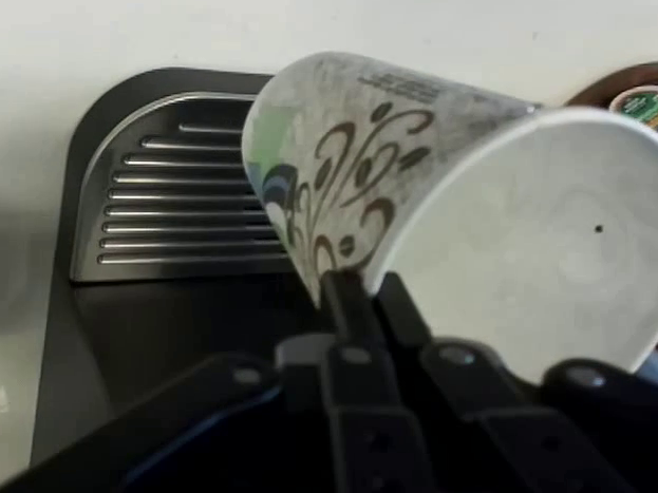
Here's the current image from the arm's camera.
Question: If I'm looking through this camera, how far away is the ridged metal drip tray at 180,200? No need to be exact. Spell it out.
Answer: forty-three centimetres

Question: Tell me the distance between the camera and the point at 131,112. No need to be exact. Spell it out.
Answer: thirty-nine centimetres

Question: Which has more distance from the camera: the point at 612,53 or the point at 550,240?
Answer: the point at 612,53

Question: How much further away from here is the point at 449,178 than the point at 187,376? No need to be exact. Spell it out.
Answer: four centimetres

